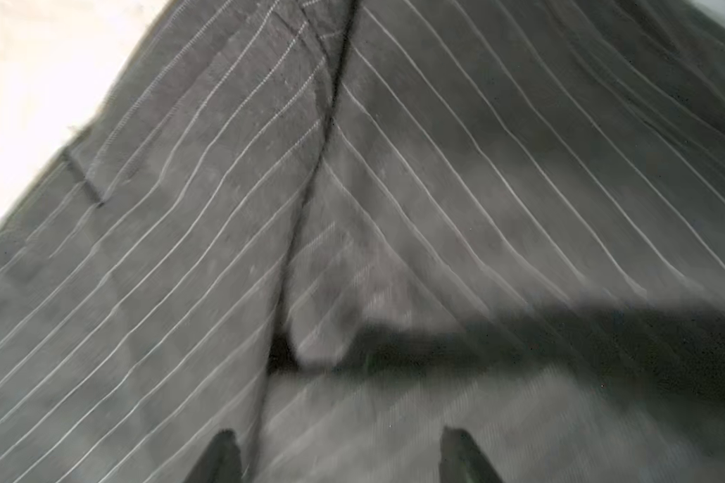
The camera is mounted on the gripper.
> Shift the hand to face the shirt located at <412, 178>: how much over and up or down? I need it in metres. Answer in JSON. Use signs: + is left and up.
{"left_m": -0.030, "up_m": 0.011}
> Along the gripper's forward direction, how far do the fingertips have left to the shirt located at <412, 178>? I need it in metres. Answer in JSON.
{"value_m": 0.095}
